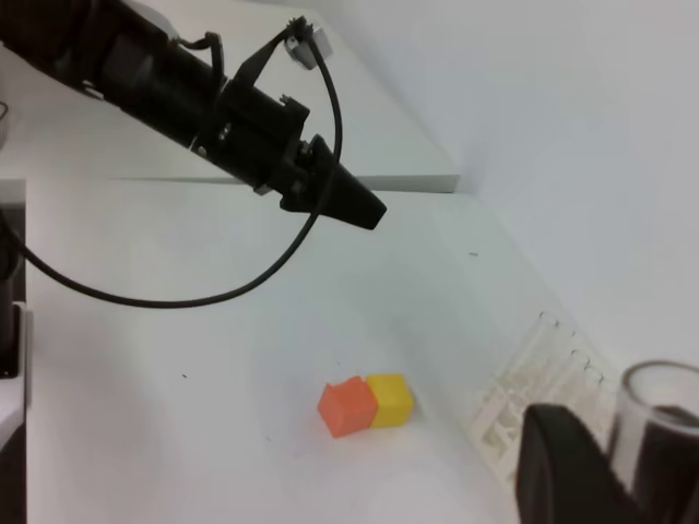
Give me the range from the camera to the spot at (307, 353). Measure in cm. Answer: 44.9 cm
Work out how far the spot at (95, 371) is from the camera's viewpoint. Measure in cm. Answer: 39.2 cm
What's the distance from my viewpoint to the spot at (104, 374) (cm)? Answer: 39.2 cm
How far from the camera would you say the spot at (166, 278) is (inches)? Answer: 18.2 in
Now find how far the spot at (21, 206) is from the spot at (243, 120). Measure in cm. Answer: 23.8 cm
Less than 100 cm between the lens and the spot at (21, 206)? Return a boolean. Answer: true
